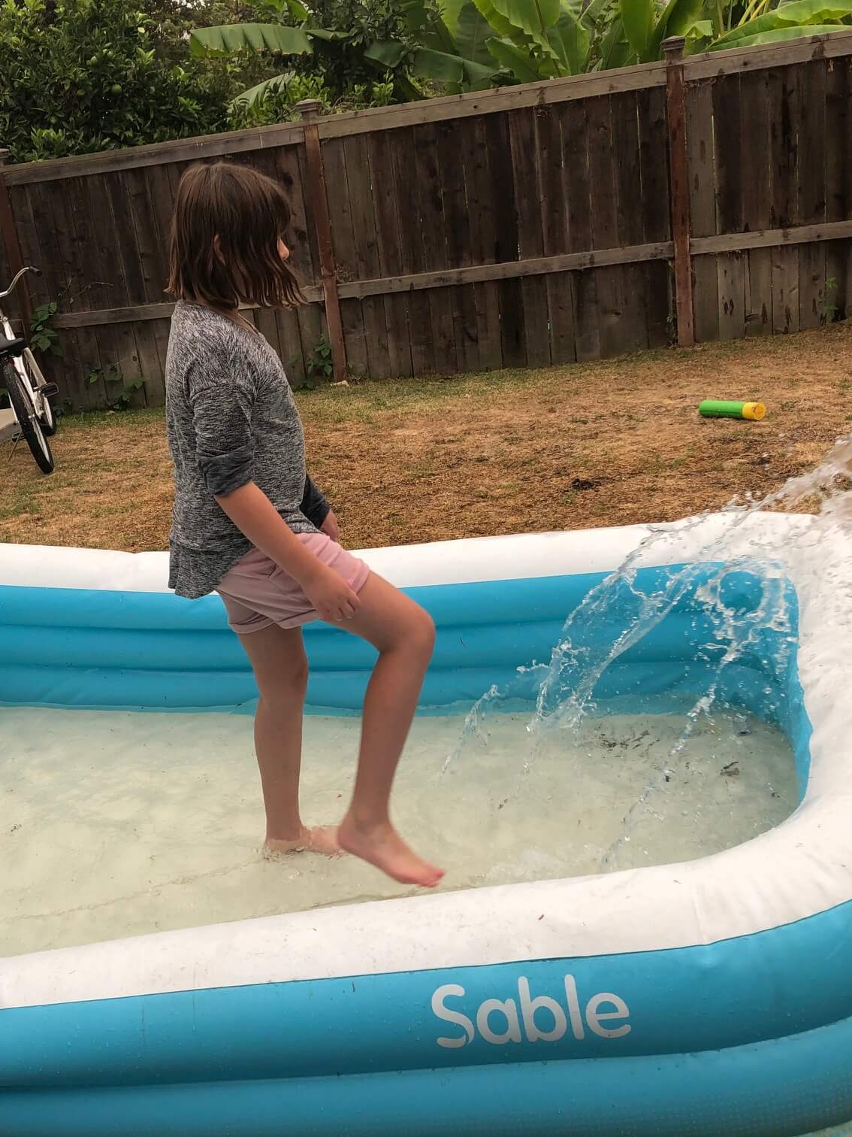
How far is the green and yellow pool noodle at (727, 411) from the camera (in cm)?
630.9
